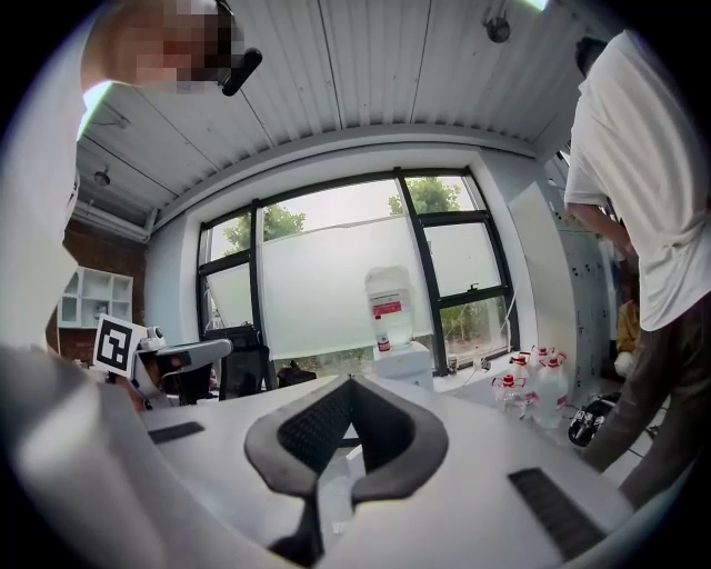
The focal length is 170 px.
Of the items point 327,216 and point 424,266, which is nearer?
point 424,266

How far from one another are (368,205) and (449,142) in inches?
46.56

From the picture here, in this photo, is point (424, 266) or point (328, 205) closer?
point (424, 266)

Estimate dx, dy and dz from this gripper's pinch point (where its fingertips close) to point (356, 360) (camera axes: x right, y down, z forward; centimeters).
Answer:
(1.7, 61.0, 139.7)

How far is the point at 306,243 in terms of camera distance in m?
1.652

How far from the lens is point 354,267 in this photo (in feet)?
5.199

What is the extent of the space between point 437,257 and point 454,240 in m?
0.285

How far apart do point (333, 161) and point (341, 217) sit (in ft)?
1.883

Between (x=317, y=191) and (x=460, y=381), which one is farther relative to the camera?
(x=317, y=191)

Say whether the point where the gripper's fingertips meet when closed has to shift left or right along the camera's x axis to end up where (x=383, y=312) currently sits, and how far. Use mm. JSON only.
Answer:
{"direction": "right", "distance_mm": 162}

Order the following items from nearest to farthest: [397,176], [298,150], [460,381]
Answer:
[460,381]
[298,150]
[397,176]

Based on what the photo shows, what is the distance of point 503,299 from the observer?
1458 mm

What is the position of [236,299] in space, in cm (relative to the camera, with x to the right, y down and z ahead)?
(-132.5, 11.2, 165.8)

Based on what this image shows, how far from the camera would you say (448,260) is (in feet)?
4.905

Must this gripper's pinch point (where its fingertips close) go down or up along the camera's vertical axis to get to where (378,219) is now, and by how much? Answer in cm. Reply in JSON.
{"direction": "up", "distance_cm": 76.3}

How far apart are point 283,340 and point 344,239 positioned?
45.86 inches

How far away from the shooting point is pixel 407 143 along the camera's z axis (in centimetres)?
138.2

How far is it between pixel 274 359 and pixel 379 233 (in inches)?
64.06

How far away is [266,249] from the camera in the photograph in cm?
168.0

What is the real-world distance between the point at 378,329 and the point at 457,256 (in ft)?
4.009

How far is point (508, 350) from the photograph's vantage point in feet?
4.346

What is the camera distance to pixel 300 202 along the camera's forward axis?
1.732 meters

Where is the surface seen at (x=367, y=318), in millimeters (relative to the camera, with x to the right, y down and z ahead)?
(111, 265, 1522)

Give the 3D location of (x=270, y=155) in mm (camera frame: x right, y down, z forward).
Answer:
(-851, -1356, 1334)

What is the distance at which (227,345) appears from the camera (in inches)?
8.30

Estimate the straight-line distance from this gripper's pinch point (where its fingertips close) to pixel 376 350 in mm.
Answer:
933

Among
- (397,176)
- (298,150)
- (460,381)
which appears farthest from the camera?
(397,176)
